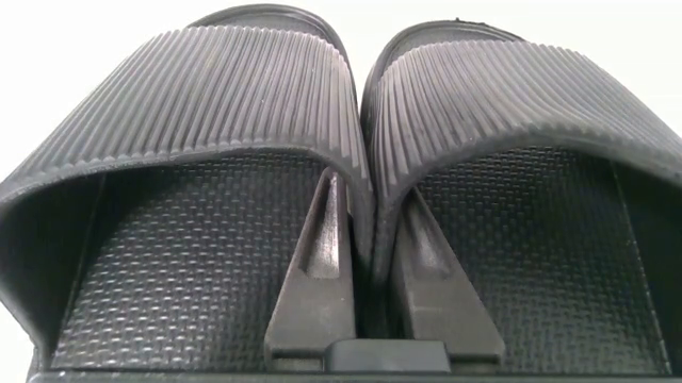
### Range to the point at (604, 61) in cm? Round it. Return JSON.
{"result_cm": 22}

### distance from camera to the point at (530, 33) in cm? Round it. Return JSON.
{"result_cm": 23}

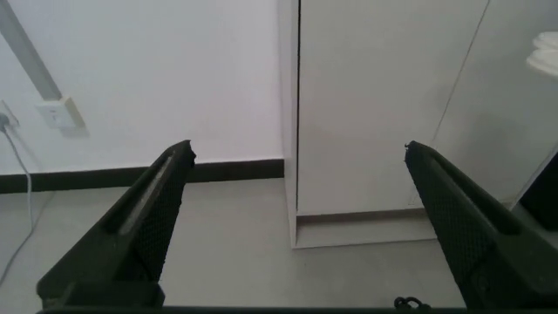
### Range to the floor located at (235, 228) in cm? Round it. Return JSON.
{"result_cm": 84}

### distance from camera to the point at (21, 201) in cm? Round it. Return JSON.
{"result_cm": 93}

